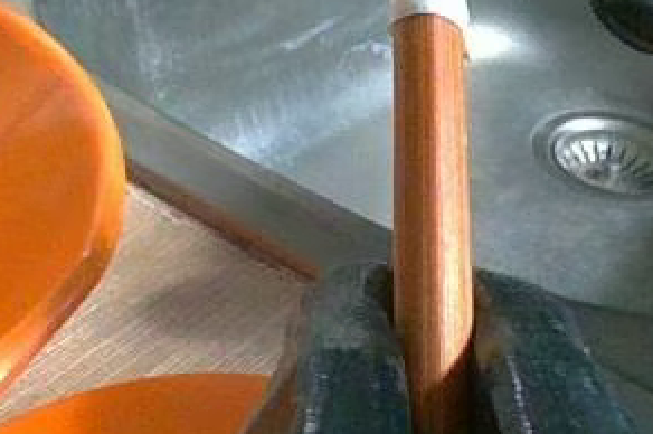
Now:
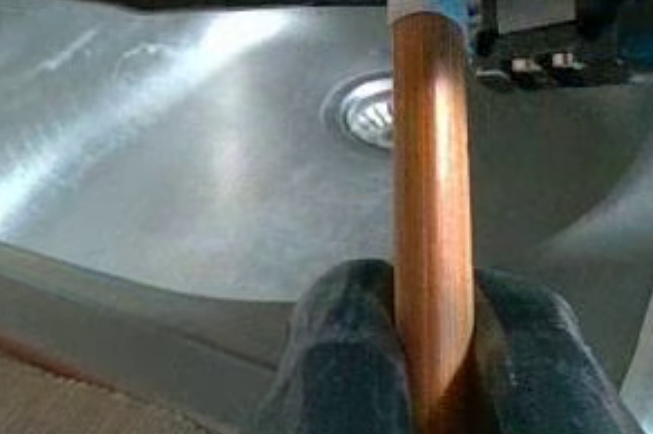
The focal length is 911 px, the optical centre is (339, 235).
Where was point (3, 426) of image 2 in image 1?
hidden
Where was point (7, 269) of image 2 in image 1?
[335, 222]
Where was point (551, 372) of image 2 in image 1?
on the gripper
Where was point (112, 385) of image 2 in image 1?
hidden
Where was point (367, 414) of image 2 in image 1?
on the gripper
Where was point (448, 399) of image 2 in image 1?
on the gripper
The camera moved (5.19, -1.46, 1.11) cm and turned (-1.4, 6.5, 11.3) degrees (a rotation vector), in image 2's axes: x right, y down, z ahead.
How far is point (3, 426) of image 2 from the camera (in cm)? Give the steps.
In image 1: hidden, so can't triangulate
Estimated depth ≈ 18.4 cm
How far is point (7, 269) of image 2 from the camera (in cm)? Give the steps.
In image 1: (335, 222)
Lens distortion: small
Corrected for the turn = (335, 222) rotated by (1.4, -6.5, -11.3) degrees = (227, 211)
Disparity in x = 227 − 7 = 220 px
Pixels from centre = 227 − 339 = -112 px
Depth = (focal length × move right − pixels from centre × move ahead) ÷ disparity = (911 × 5.19 − (-112) × 1.11) ÷ 220 = (4728.09 − (-124.32)) ÷ 220 = 4852.41 ÷ 220 = 22.1 cm
